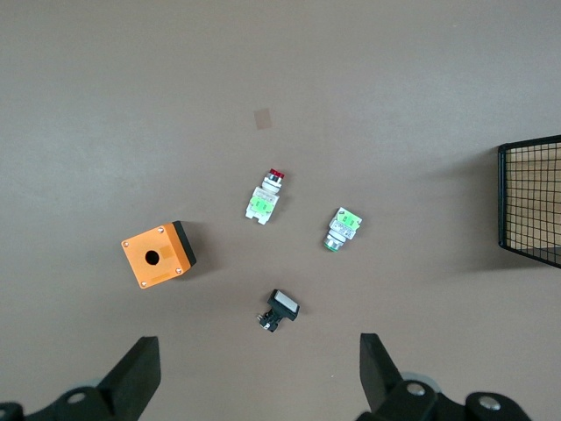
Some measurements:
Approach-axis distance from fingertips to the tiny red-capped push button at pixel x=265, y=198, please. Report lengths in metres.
Still 0.348 m.

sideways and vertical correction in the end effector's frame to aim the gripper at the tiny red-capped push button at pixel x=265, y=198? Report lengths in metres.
It's 0.017 m to the left and 0.055 m up.

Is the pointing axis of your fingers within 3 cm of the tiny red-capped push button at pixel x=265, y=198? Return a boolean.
False

